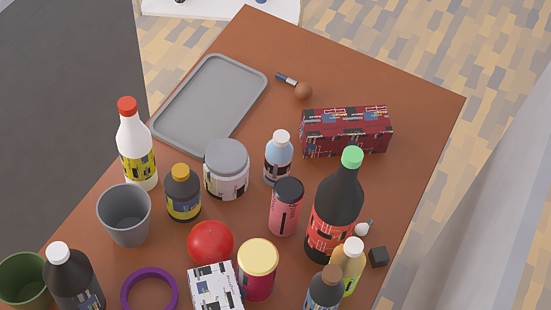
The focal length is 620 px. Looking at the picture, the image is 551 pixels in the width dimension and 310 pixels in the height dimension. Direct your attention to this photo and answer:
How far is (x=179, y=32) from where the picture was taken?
8.140 feet

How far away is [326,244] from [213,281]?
19.8 centimetres

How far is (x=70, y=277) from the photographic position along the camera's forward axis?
0.89 meters

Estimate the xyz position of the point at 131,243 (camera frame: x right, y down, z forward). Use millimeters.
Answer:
(-251, 154, 1082)

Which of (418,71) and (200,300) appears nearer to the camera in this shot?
(200,300)

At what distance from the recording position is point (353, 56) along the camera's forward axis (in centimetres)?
140.5

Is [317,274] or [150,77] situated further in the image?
[150,77]

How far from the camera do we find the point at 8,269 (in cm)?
99.7

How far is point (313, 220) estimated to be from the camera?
1.02 meters

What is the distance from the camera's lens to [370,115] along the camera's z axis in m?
1.22

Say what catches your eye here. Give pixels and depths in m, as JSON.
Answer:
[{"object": "can", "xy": [256, 269], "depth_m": 0.968}, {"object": "tray", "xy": [208, 104], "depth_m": 1.293}, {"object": "bottle", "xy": [278, 157], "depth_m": 1.117}]

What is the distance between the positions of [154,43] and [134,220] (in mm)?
1439

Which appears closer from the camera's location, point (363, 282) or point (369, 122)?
point (363, 282)

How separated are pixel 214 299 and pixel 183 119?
42.0 centimetres

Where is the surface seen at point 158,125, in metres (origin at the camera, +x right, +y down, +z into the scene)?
(-0.237, -0.060, 1.255)

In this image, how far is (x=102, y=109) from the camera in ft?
5.93

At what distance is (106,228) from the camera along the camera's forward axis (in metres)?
1.03

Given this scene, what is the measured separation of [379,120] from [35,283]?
69.3 centimetres
